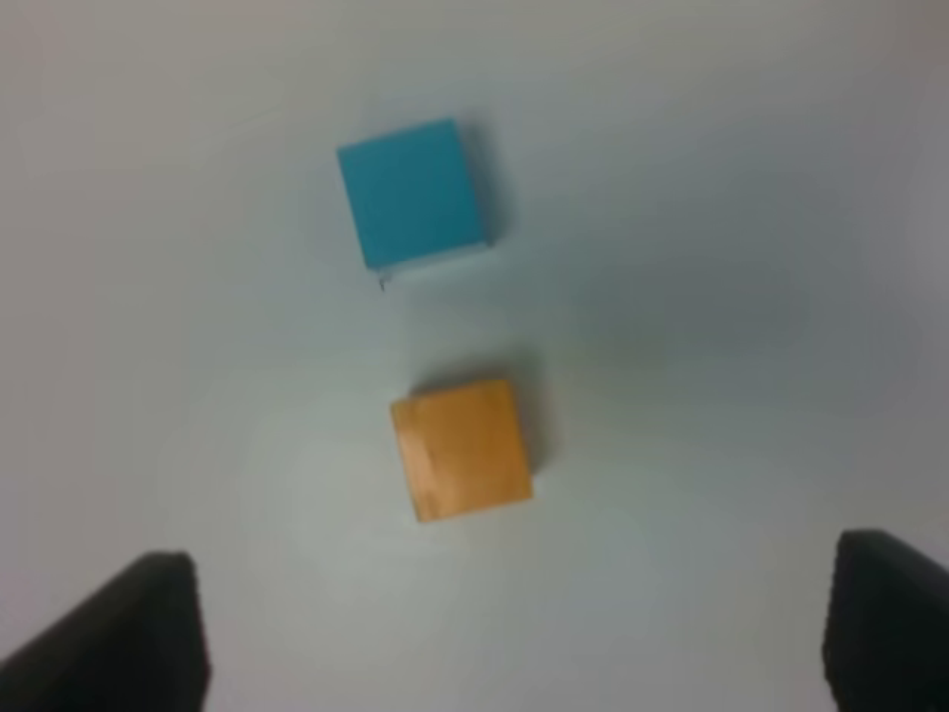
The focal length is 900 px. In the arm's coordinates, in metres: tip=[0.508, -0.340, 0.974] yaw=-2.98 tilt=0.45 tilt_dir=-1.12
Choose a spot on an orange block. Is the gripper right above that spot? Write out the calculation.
Orange block: pixel (460, 433)
Where the gripper would land: (542, 454)
Gap right in the picture: about -0.026 m
Gap up in the picture: about 0.009 m
Picture right, in the arm's axes = (cos(yaw), sin(yaw)) = (cos(-2.98), sin(-2.98)) = (-0.987, -0.161)
Picture up, in the arm's axes = (-sin(yaw), cos(yaw)) = (0.161, -0.987)
Move = gap right * picture right + gap up * picture up = -0.026 * (-0.987, -0.161) + 0.009 * (0.161, -0.987) = (0.027, -0.005) m
Goal = tip + move = (0.508, -0.340) + (0.027, -0.005) = (0.535, -0.345) m
Length of the move = sqrt(0.027^2 + (-0.005)^2) = 0.027 m
Lined up (within 0.02 m)? 0.027 >= 0.02, so no
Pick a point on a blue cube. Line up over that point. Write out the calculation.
Blue cube: pixel (412, 203)
Where the gripper would land: (542, 454)
Gap right in the picture: about -0.042 m
Gap up in the picture: about 0.087 m
Picture right, in the arm's axes = (cos(yaw), sin(yaw)) = (cos(-2.98), sin(-2.98)) = (-0.987, -0.161)
Picture up, in the arm's axes = (-sin(yaw), cos(yaw)) = (0.161, -0.987)
Move = gap right * picture right + gap up * picture up = -0.042 * (-0.987, -0.161) + 0.087 * (0.161, -0.987) = (0.055, -0.079) m
Goal = tip + move = (0.508, -0.340) + (0.055, -0.079) = (0.563, -0.419) m
Length of the move = sqrt(0.055^2 + (-0.079)^2) = 0.096 m
Lined up before the move (within 0.02 m)? 0.096 >= 0.02, so no
